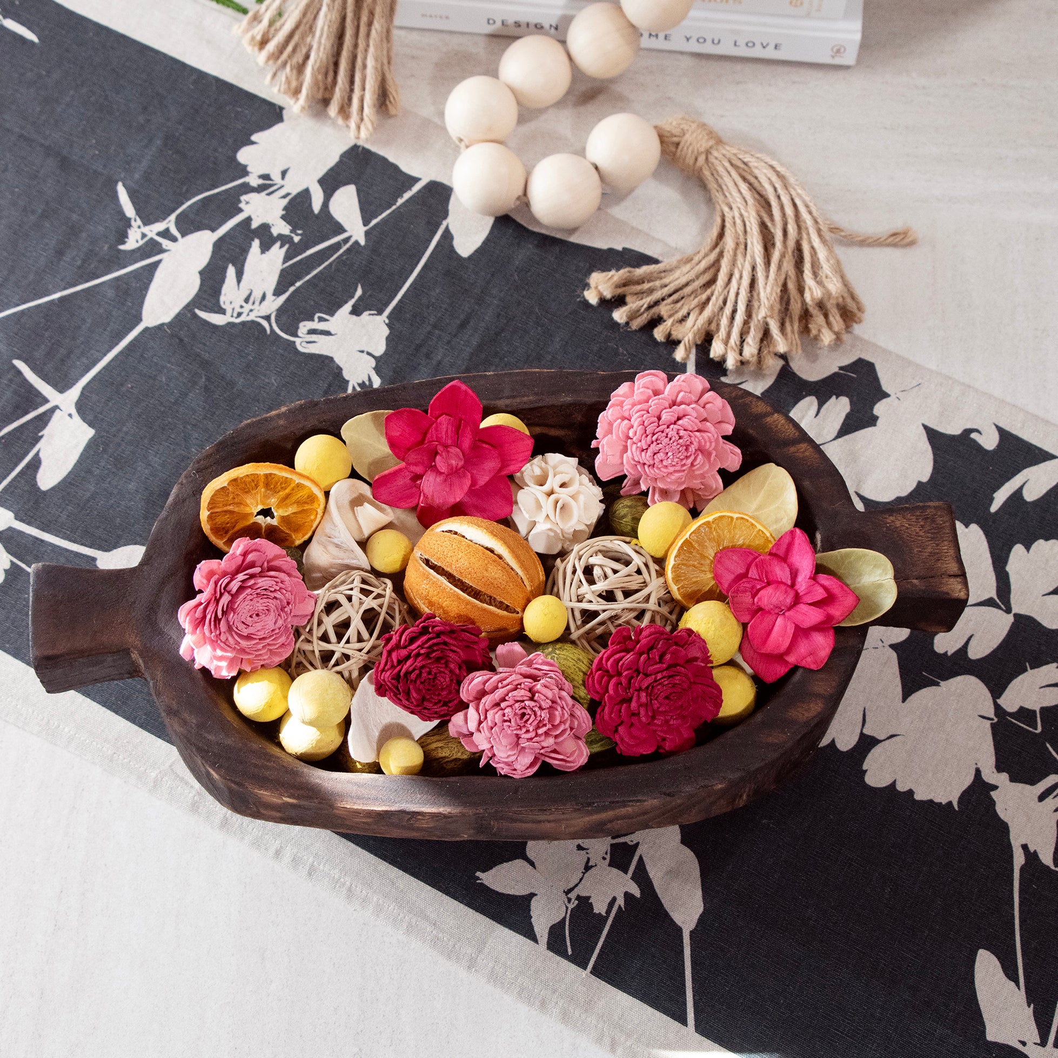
Q1. Does a 30 millimetres opening suffice to grasp the cream sola flower ball at x=554, y=503 across its width? (yes/no)
A1. no

Q2. Roughly how long would you say the dried orange slice at x=261, y=506 is? Answer in millimetres.
A2. 50 millimetres

Q3. Determine the physical width of the wooden dough bowl. Answer in millimetres.
A3. 175 millimetres

Q4. how long is the thing, the wooden dough bowl
Answer in millimetres.
A4. 354 millimetres

Q5. Width across the woven rattan ball at x=610, y=589, please. Answer in millimetres.
A5. 52 millimetres

Q6. Could you tell me the width of the dried whole orange with slits at x=474, y=576? Answer in millimetres.
A6. 51 millimetres

